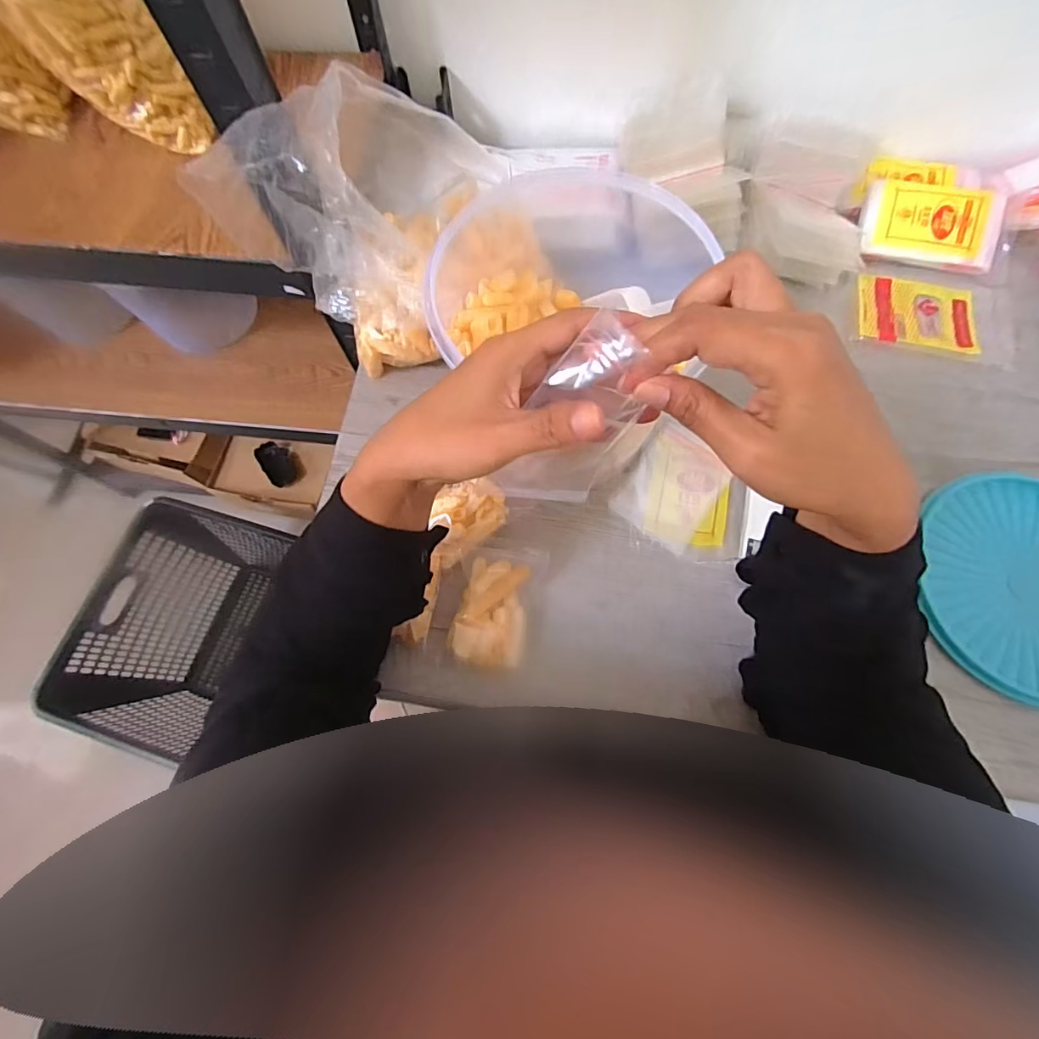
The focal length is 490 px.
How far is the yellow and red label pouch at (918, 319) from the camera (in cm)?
53.3
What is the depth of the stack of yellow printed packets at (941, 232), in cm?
54.3
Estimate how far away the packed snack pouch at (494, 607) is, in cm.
44.2
